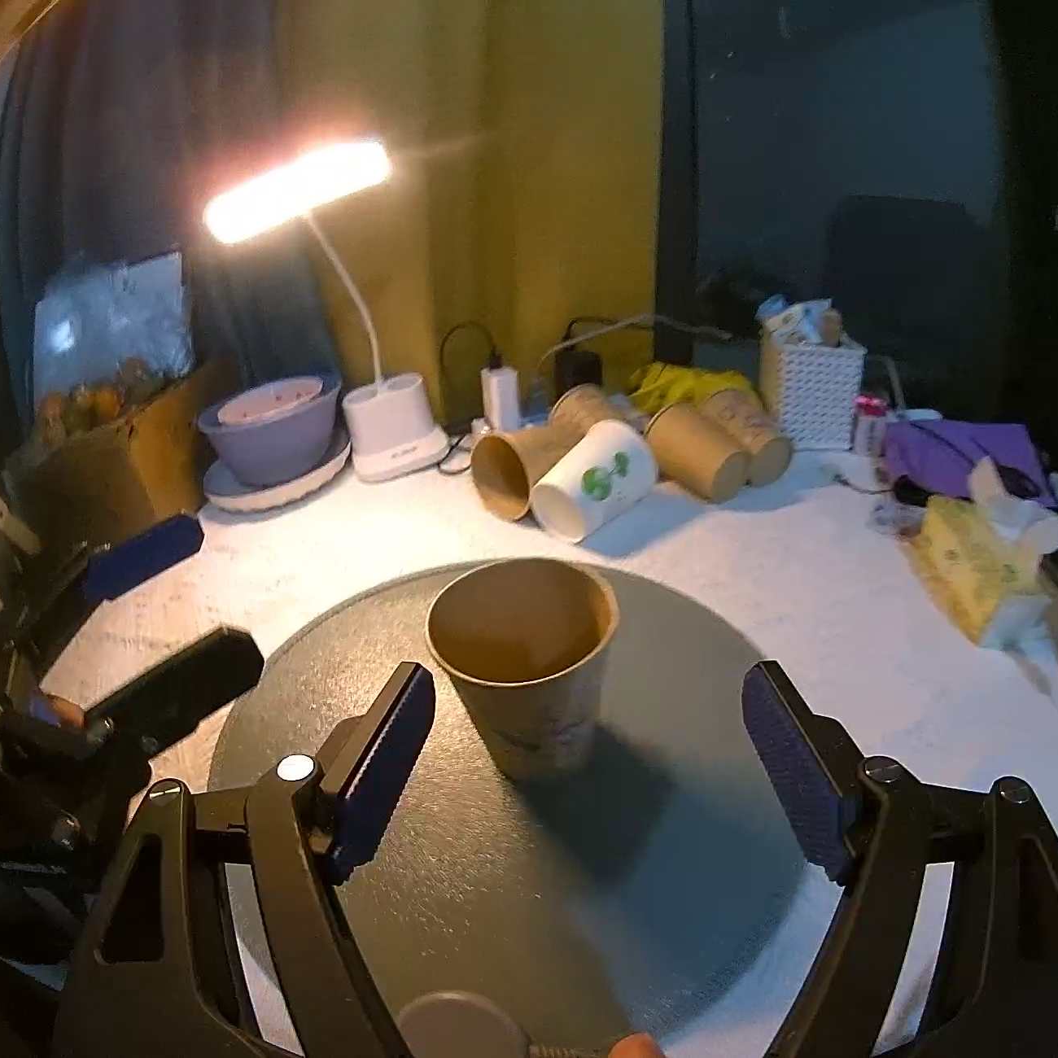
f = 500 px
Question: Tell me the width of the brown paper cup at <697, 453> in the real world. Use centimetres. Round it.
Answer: about 6 cm

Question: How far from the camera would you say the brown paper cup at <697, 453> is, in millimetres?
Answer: about 404 mm

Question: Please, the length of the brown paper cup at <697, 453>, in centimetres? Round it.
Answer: about 10 cm

